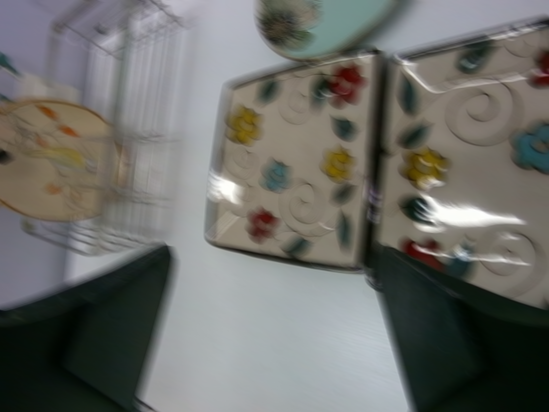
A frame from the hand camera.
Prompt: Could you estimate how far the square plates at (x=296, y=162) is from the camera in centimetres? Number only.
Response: 36

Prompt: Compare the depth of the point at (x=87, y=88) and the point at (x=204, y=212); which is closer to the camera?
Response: point at (x=204, y=212)

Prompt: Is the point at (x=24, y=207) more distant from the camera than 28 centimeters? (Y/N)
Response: Y

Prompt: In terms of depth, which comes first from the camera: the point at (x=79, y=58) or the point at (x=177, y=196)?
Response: point at (x=177, y=196)

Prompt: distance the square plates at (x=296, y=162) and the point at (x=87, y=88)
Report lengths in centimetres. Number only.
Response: 63

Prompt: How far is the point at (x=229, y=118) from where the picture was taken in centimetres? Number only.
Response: 43

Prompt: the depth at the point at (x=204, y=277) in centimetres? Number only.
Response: 45

